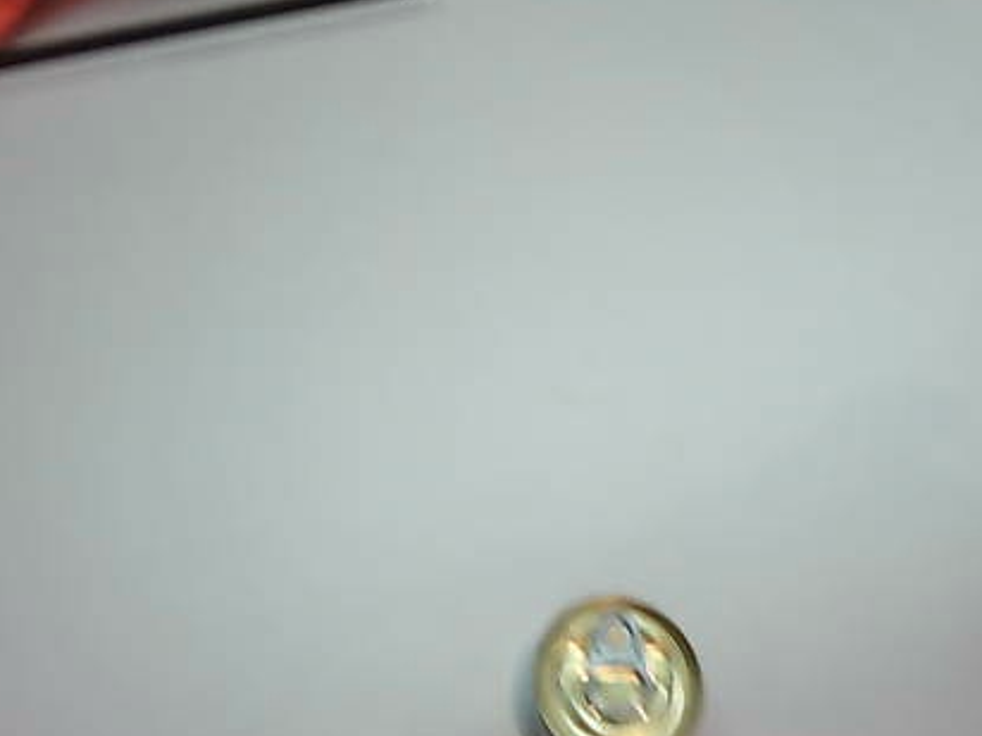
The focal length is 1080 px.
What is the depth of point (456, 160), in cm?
50.9
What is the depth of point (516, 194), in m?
0.500
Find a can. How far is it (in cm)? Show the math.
Position in the image: (613, 670)
Opposite edges: (530, 691), (701, 691)
Size in pixels = 701 − 530 = 171 px
Actual size ≈ 4.9 cm
Depth = focal length × actual size ÷ size in pixels = 1080 × 4.9 ÷ 171 = 30.9 cm
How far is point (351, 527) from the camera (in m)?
0.409
